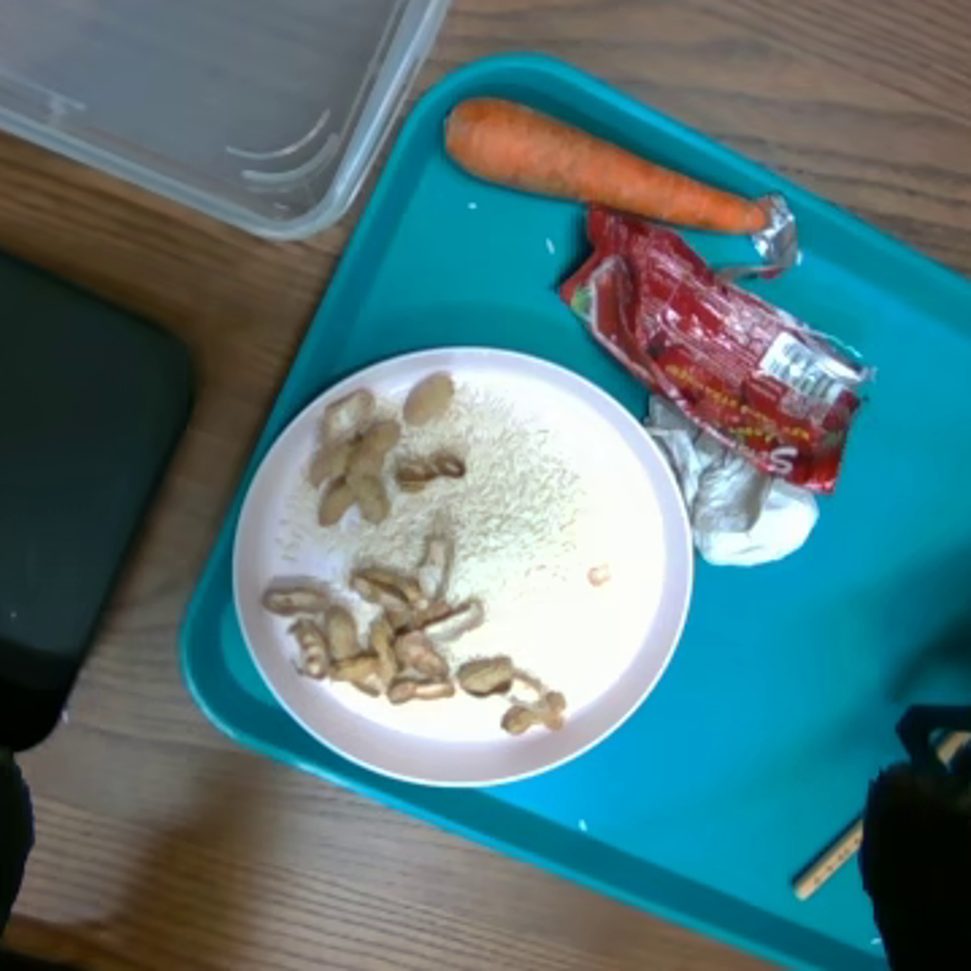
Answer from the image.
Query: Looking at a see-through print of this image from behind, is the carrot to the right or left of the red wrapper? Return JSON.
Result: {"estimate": "right"}
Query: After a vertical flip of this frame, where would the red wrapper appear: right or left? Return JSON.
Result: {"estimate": "right"}
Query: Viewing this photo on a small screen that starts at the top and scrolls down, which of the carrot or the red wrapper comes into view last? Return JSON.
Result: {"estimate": "the red wrapper"}
